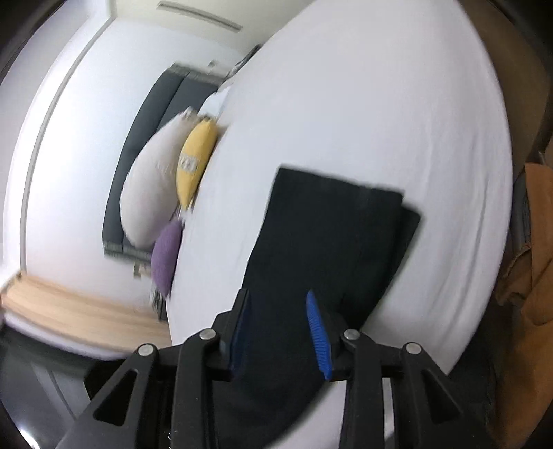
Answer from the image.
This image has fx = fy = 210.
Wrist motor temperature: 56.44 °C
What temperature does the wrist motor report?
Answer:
56.44 °C
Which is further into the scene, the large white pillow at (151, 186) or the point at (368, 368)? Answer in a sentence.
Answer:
Comparing the point at (368, 368) and the large white pillow at (151, 186), the more distant object is the large white pillow at (151, 186).
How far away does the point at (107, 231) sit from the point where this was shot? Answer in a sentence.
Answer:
Measured from the camera, the point at (107, 231) is 6.5 feet away.
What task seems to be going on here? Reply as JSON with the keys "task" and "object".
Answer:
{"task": "folding or handling clothing", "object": "black garment"}
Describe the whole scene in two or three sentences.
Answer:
A black garment lies on a bed with a white cover, and a gripper with blue-tipped fingers reaches in from the bottom of the view. Pale, yellow and purple pillows sit near a dark grey padded headboard. The view is tilted, with part of a wooden floor visible at the edge.
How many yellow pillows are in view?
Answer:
One
